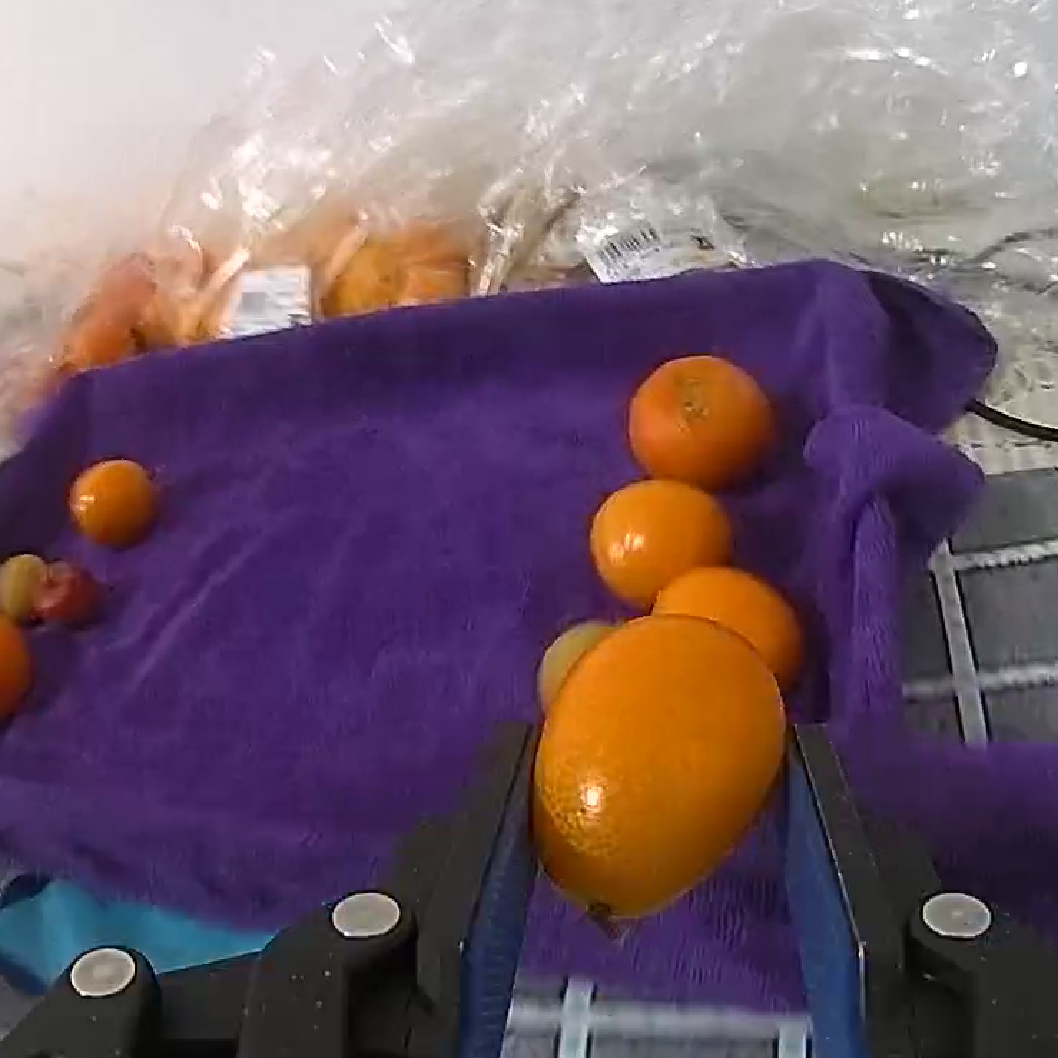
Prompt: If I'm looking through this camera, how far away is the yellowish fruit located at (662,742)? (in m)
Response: Its depth is about 0.101 m.

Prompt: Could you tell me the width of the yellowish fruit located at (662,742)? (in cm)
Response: My estimate is 3.9 cm.

